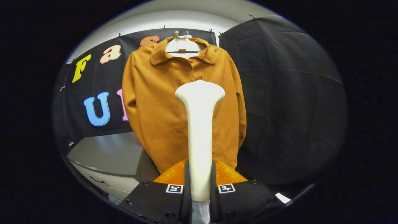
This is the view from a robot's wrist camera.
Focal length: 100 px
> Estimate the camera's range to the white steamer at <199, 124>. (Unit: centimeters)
13
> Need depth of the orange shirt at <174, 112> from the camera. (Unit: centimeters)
31
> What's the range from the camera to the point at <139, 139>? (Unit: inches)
12
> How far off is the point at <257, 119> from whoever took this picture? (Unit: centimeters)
68
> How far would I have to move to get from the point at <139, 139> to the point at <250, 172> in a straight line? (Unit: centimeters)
96
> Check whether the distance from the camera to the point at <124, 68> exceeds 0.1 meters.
yes
